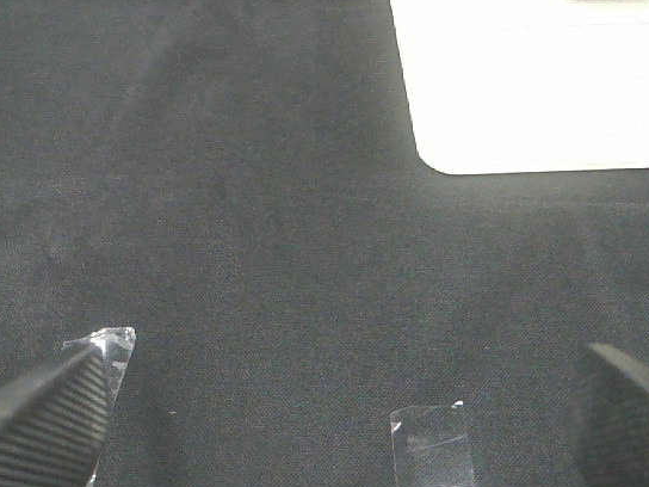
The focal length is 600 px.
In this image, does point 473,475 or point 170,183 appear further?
point 170,183

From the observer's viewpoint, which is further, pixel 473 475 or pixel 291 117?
pixel 291 117

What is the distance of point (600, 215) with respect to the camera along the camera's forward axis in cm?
44.7

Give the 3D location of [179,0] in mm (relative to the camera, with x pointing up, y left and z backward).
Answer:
(250, 149, -618)

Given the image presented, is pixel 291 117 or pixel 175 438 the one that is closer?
pixel 175 438

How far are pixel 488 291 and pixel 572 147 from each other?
0.460 ft

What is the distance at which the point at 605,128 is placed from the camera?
43.9 cm

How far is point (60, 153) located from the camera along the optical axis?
49.1 cm

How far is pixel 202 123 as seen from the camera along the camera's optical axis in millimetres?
517

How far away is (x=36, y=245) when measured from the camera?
436 mm

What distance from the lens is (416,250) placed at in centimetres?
43.3

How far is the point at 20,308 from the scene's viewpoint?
406 millimetres

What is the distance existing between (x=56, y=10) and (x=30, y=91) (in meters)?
0.129

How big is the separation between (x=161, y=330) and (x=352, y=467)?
0.152m

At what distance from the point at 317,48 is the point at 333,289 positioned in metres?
0.280

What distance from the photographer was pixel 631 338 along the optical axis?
38.6 centimetres

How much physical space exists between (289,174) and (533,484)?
0.279m

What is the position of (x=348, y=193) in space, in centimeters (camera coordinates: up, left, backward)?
(3.9, -1.9, -46.8)

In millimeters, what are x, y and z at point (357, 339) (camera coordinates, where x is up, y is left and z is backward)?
(-63, -22, -391)

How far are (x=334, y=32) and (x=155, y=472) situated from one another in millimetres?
438

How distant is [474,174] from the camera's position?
1.565ft
